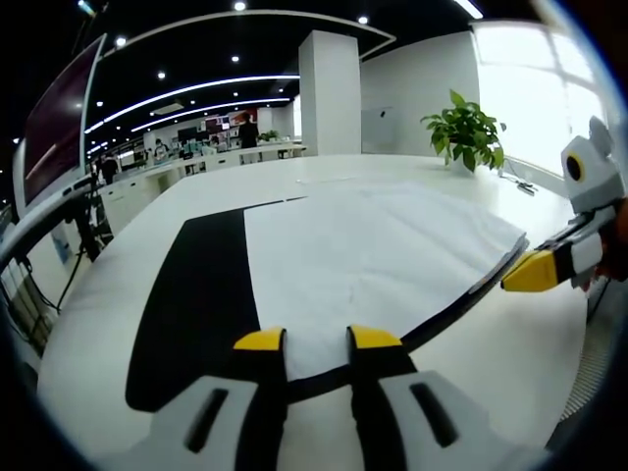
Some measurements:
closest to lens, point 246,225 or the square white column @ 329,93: Point 246,225
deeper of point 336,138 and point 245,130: Point 245,130
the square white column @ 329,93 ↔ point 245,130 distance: 2.27 m
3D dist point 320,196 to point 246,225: 0.14 m
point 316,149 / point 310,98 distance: 0.78 m
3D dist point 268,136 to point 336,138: 2.89 m
